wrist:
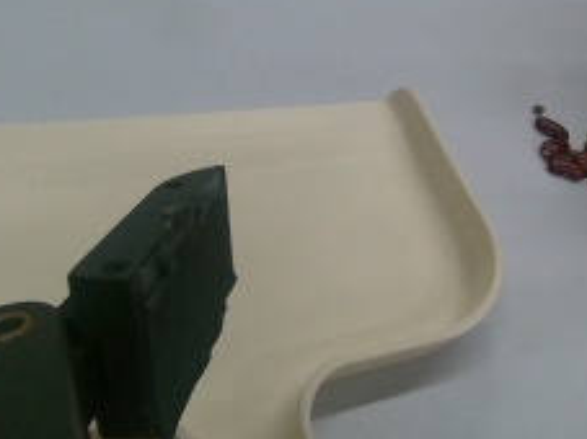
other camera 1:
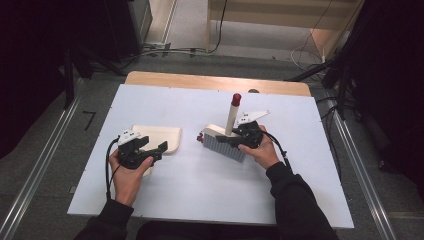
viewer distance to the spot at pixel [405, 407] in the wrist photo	15.2 centimetres.
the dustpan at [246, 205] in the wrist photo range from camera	18.2 centimetres.
